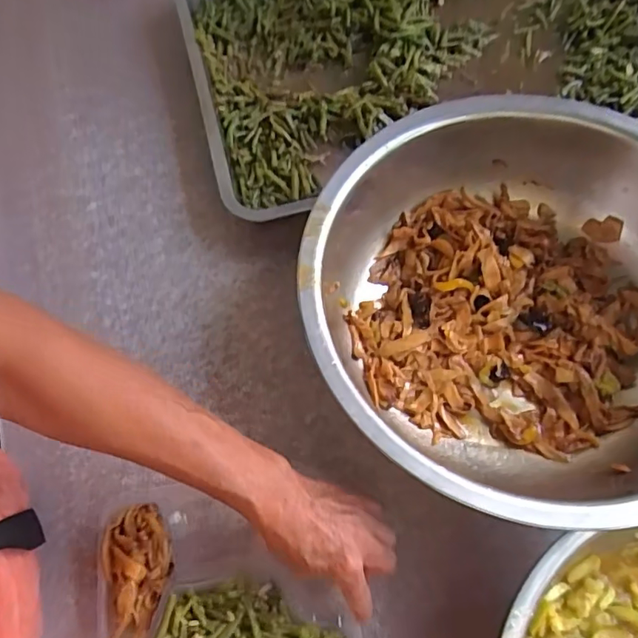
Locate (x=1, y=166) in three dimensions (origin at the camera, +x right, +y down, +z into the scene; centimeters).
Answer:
(-40.2, -18.8, 66.1)

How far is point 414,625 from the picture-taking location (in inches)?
17.38

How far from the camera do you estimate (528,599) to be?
356 millimetres

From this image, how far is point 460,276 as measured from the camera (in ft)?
1.84

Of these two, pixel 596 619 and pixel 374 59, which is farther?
pixel 374 59

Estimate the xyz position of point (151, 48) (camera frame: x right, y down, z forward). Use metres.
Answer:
(-0.229, -0.360, 0.738)

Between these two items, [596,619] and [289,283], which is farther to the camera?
[289,283]

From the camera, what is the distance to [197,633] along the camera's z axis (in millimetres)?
395

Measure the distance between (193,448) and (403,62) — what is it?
53.1 cm

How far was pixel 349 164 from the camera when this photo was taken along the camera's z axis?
1.622ft

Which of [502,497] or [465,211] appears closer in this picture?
[502,497]

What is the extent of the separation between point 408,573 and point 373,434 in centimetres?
16.1

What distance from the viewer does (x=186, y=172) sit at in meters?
0.64

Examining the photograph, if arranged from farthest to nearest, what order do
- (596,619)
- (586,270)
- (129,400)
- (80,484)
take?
(586,270) → (80,484) → (596,619) → (129,400)

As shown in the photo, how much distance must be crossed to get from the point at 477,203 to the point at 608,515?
337 millimetres

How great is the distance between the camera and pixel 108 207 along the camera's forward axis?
611mm

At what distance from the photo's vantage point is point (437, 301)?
0.55m

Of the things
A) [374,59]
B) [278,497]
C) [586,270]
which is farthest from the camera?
[374,59]

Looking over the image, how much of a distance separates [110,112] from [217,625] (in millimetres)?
606

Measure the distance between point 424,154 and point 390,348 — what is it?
0.659ft

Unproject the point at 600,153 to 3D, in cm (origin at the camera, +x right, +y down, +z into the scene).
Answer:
(26.1, -15.0, 52.5)

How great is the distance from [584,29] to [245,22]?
0.41m

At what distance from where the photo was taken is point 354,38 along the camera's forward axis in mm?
691
